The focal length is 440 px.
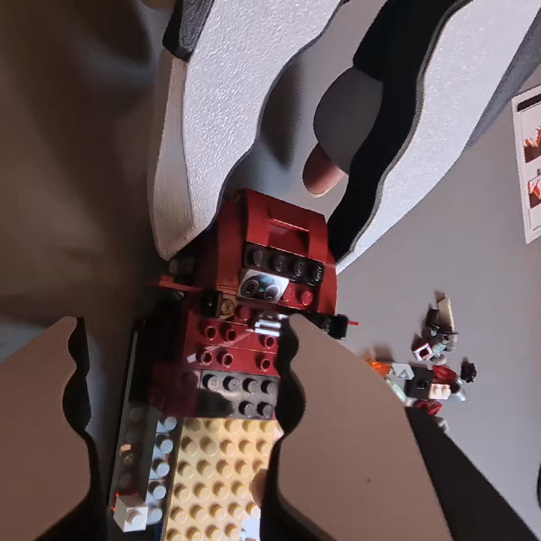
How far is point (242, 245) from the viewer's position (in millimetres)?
132

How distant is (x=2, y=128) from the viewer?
125 mm

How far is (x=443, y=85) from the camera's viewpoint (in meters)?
0.14

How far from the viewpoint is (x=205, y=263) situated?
133mm

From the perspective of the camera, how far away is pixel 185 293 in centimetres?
13.4

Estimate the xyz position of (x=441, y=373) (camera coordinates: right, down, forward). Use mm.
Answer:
(90, 59, 255)

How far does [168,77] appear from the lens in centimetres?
10.7

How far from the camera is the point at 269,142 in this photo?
0.19 metres

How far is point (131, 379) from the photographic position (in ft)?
0.46

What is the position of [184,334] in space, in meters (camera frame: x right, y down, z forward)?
(-0.027, 0.020, 0.128)

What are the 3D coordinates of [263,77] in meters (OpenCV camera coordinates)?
(-0.003, -0.043, 0.113)

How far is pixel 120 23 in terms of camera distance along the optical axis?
0.491 ft
